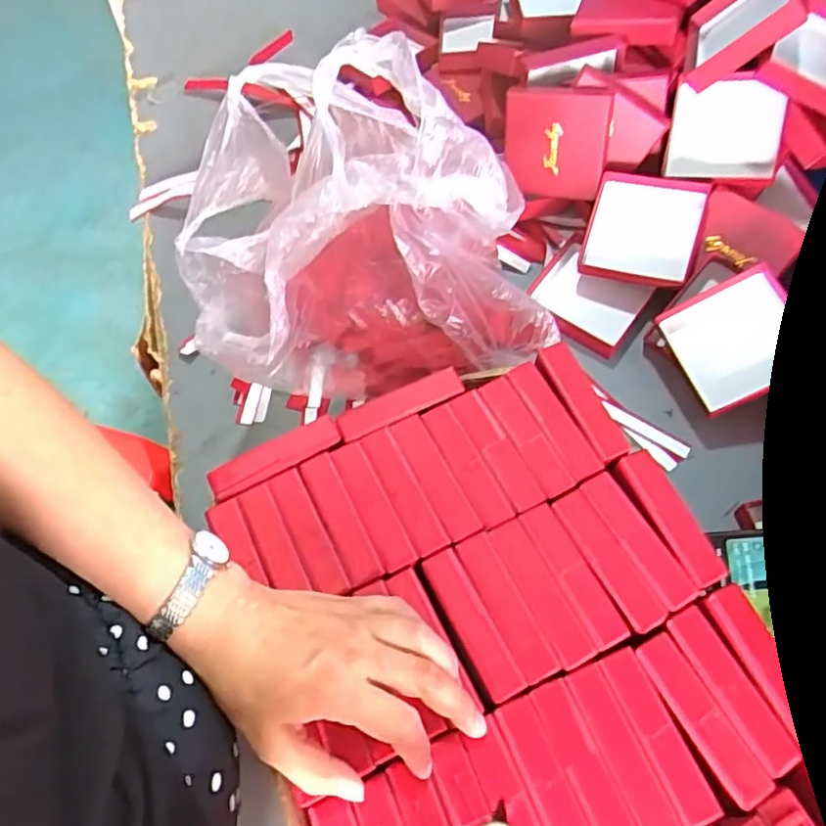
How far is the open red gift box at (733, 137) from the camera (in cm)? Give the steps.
Endpoints: (668, 132), (783, 132)
Physical size ≈ 9.9 cm
Size in the image = 783 − 668 = 115 px
Focal length ≈ 640 px
Distance = focal length × physical size / size in the image = 640 × 9.9 / 115 = 55.1 cm
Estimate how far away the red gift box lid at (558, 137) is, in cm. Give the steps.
Endpoints: (558, 88), (558, 199)
Physical size ≈ 10.0 cm
Size in the image = 199 − 88 = 111 px
Distance = focal length × physical size / size in the image = 640 × 10.0 / 111 = 57.7 cm
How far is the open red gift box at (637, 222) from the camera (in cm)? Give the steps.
Endpoints: (588, 221), (698, 241)
Physical size ≈ 9.9 cm
Size in the image = √((698 − 588)² + (241 − 221)²) = 112 px
Distance = focal length × physical size / size in the image = 640 × 9.9 / 112 = 56.6 cm
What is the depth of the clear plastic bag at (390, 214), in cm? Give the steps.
Endpoints: (194, 329), (557, 329)
Physical size ≈ 25.0 cm
Size in the image = 557 − 194 = 363 px
Distance = focal length × physical size / size in the image = 640 × 25.0 / 363 = 44.1 cm
